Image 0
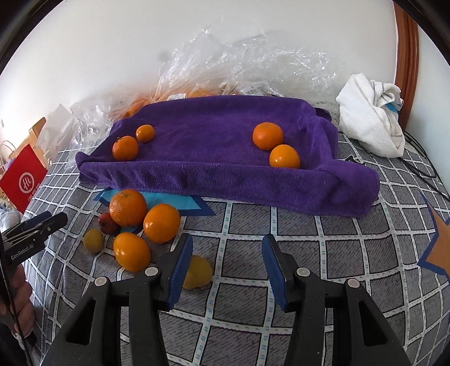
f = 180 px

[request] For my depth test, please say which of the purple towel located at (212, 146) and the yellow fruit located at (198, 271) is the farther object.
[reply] The purple towel
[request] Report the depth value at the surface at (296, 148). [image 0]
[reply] Around 22.1 cm
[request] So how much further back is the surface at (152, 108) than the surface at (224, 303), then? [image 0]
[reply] Around 22.2 cm
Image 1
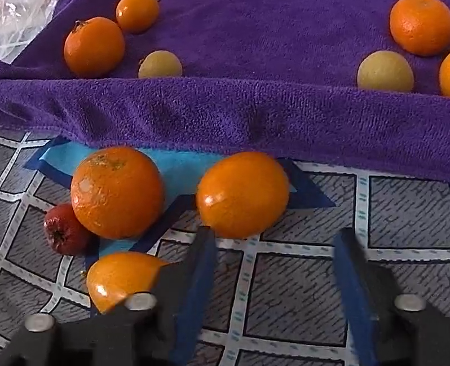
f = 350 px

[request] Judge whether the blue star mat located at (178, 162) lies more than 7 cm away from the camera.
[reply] Yes
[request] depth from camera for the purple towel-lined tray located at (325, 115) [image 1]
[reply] Around 12.8 cm
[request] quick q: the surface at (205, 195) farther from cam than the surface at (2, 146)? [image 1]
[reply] No
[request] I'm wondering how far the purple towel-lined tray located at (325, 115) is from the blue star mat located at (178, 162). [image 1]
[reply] Around 7.4 cm
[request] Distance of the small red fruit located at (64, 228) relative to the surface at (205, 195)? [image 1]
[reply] Around 6.7 cm
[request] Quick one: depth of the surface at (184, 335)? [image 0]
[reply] Around 8.9 cm
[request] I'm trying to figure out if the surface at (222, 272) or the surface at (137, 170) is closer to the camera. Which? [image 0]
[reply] The surface at (222, 272)
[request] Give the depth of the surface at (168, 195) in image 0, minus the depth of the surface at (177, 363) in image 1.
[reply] 11.9 cm
